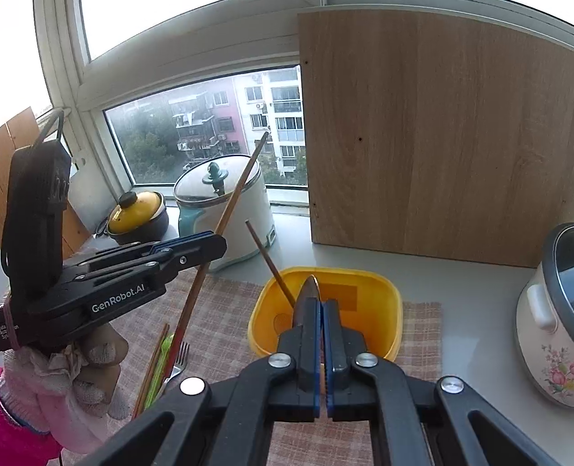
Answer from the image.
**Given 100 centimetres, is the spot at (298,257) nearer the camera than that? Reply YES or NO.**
YES

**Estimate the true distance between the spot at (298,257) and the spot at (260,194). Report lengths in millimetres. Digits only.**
138

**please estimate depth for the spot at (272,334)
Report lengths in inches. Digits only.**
11.7

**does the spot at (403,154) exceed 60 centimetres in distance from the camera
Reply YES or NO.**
NO

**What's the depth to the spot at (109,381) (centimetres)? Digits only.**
14.4

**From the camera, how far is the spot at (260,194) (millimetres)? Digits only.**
491

